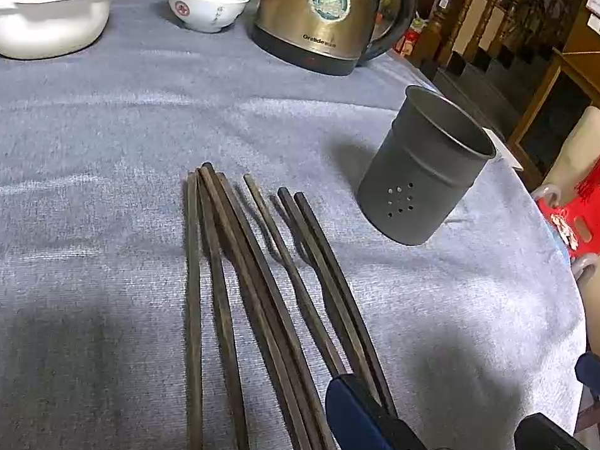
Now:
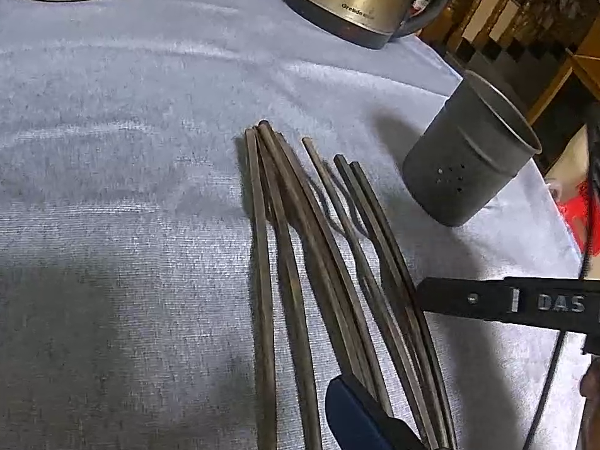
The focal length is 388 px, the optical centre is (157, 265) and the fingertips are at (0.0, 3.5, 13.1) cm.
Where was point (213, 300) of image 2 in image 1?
[148, 332]
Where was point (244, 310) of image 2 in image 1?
[178, 340]
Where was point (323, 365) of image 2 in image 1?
[256, 389]
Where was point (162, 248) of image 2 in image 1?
[103, 287]
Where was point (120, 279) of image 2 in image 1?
[65, 316]
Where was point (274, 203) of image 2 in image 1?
[209, 240]
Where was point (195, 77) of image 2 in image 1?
[149, 127]
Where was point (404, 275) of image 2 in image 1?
[347, 299]
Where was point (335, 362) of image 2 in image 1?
[270, 386]
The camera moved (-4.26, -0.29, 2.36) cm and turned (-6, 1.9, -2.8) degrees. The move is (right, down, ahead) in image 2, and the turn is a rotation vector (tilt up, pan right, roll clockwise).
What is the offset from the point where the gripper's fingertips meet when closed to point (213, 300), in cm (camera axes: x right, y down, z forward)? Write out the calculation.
Match in image 1: (148, 332)
Lens distortion: small
Without the rotation = (148, 332) rotated by (6, -1.9, 2.8) degrees = (133, 290)
Parallax in x = 133 − 213 = -80 px
Pixels from centre = 133 − 157 = -24 px
Depth = (focal length × move right − pixels from centre × move ahead) / parallax = (388 × (-4.26) − (-24) × 2.36) / (-80) = (-1652.88 − (-56.64)) / (-80) = -1596.24 / (-80) = 20.0 cm
Right of the camera = (x − centre x) × depth / focal length = (213 − 157) × 20.0 / 388 = 2.9 cm
Down from the camera = (y − centre y) × depth / focal length = (300 − 265) × 20.0 / 388 = 1.8 cm
From the fingertips = (right, down, depth) − fingertips = (2.9, 1.8, 20.0) − (0.0, 3.5, 13.1) = (2.9, -1.7, 6.9) cm
Between the fingers? no
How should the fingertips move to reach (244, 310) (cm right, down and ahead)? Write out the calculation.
Match in image 1: (178, 340)
Lens distortion: small
Without the rotation = (178, 340) rotated by (6, -1.9, 2.8) degrees = (162, 299)
Parallax in x = 162 − 244 = -82 px
Pixels from centre = 162 − 157 = 5 px
Depth = (focal length × move right − pixels from centre × move ahead) / parallax = (388 × (-4.26) − 5 × 2.36) / (-82) = (-1652.88 − 11.8) / (-82) = -1664.68 / (-82) = 20.3 cm
Right of the camera = (x − centre x) × depth / focal length = (244 − 157) × 20.3 / 388 = 4.6 cm
Down from the camera = (y − centre y) × depth / focal length = (310 − 265) × 20.3 / 388 = 2.4 cm
From the fingertips = (right, down, depth) − fingertips = (4.6, 2.4, 20.3) − (0.0, 3.5, 13.1) = (4.6, -1.1, 7.2) cm
Between the fingers? no
